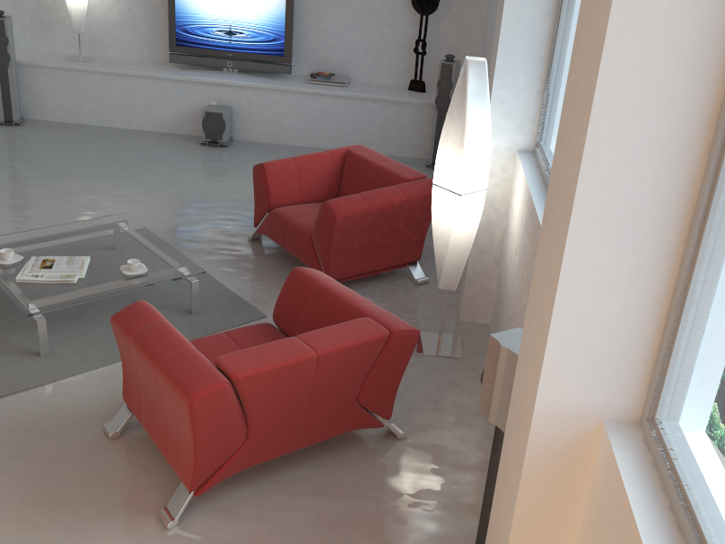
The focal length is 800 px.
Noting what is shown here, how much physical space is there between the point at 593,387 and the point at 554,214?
498mm

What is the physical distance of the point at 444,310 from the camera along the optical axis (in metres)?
4.89

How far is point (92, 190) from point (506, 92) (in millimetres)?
3993

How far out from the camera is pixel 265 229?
5956 millimetres

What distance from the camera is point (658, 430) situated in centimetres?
213

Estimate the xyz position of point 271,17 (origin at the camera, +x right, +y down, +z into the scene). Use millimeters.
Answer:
(-980, -2741, 8549)

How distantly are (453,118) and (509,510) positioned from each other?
243 cm

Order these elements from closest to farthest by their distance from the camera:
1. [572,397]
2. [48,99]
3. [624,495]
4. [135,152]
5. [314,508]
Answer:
[624,495] < [572,397] < [314,508] < [135,152] < [48,99]

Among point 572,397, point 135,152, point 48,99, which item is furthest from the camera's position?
point 48,99

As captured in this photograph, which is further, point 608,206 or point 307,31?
point 307,31

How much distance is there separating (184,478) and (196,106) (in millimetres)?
5965

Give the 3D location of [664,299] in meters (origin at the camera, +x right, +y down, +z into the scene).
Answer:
(0.80, 0.07, 2.09)

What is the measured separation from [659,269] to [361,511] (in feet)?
6.68

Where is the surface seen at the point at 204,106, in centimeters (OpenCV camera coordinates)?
(-172, -180, 867)

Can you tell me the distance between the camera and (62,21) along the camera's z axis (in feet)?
29.6

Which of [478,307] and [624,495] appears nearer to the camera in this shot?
[624,495]

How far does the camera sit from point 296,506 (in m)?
3.60

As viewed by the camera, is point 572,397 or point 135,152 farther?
point 135,152

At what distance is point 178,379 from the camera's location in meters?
3.21

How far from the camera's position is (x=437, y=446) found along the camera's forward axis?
406 centimetres

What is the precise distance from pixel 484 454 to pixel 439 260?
4.02 feet

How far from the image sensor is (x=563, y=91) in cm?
413

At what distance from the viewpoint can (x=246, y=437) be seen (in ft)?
11.3
